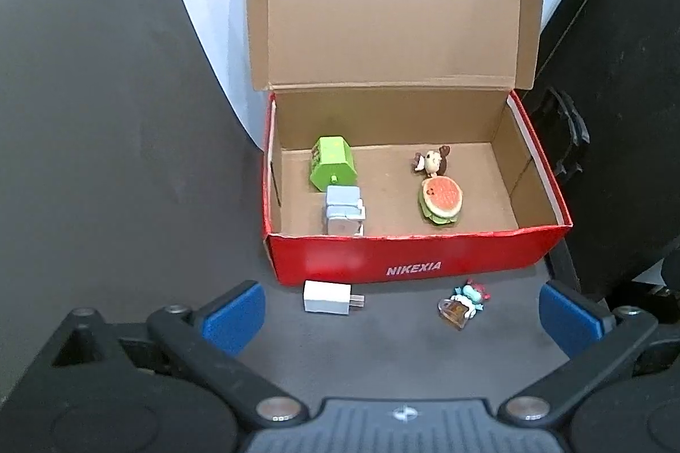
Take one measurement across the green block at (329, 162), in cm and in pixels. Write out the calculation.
Physical span ~ 5.3 cm
Opposite edges: (310, 166), (352, 158)
Span in pixels = sqrt((352 - 310)**2 + (166 - 158)**2) = 43 px
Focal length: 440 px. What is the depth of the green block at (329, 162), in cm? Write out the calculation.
Distance = focal length * physical span / span in pixels = 440 * 5.3 / 43 = 54.2 cm
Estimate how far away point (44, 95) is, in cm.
17.7
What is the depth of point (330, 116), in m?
0.543
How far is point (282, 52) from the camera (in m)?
0.479
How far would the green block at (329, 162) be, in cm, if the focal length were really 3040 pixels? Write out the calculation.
Distance = focal length * physical span / span in pixels = 3040 * 5.3 / 43 = 374.7 cm
